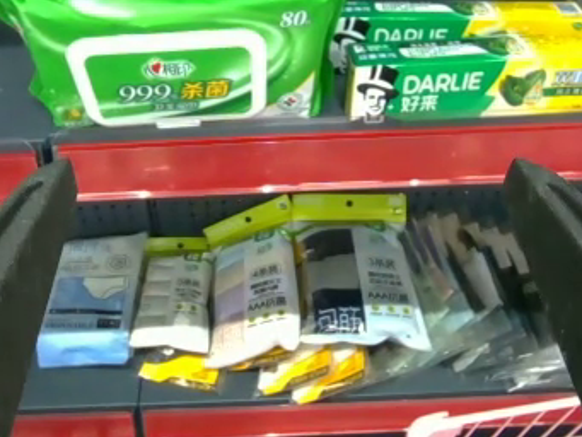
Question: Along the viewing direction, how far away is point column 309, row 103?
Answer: around 38.6 cm

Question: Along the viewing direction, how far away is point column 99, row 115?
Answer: around 35.2 cm

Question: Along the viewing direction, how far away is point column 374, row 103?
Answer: around 39.2 cm

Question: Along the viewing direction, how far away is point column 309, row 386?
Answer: around 72.2 cm

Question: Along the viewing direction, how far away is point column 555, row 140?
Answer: around 42.5 cm

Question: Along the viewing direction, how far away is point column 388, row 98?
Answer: around 39.1 cm

